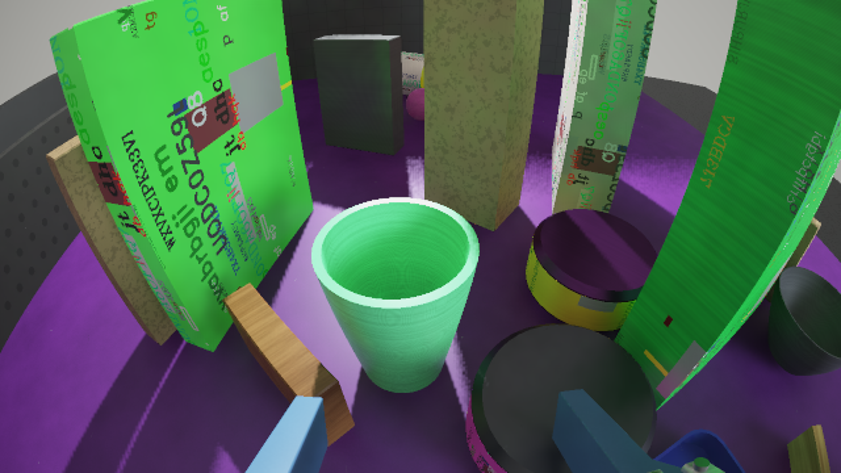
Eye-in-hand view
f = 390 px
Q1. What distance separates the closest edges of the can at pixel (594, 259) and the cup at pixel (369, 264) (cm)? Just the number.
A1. 6

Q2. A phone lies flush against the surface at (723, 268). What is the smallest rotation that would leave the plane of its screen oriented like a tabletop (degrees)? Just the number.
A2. 90

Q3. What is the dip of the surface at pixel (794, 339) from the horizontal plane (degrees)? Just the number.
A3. 74

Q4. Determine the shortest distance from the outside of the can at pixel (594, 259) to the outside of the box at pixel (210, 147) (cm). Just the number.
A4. 17

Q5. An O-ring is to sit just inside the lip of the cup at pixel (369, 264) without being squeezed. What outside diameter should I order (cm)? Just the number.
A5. 6

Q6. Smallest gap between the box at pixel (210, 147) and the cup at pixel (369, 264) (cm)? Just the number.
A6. 8

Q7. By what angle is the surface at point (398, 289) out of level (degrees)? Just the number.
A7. 81

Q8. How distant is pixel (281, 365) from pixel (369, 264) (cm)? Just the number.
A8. 7

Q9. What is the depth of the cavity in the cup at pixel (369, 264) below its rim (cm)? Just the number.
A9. 8

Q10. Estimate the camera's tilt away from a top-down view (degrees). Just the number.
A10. 51

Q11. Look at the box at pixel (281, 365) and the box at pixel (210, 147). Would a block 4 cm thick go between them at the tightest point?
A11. nope

